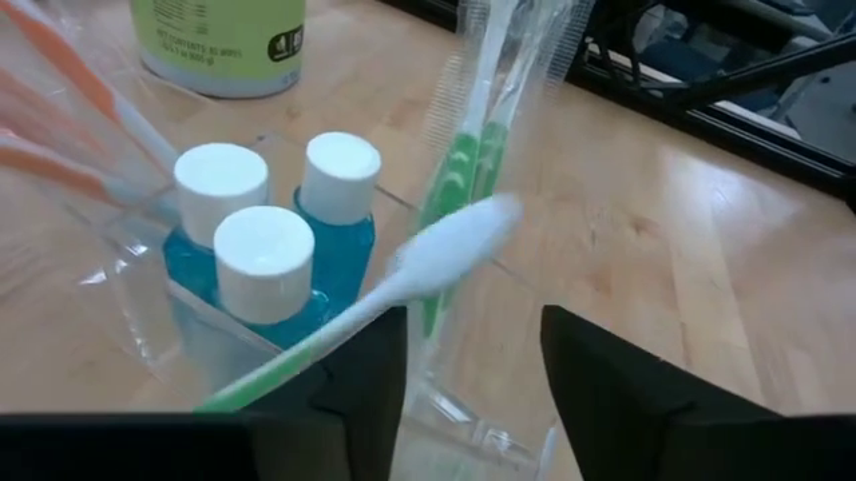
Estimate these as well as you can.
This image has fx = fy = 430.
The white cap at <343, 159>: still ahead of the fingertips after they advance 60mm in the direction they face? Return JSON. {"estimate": false}
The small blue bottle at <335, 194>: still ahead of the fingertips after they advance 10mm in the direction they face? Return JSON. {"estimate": true}
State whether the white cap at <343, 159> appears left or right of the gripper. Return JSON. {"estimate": "left"}
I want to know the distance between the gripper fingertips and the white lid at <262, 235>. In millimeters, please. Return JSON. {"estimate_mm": 55}
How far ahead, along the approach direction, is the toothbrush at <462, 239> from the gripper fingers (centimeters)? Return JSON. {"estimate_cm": 1.4}
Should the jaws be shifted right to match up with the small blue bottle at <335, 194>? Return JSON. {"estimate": false}
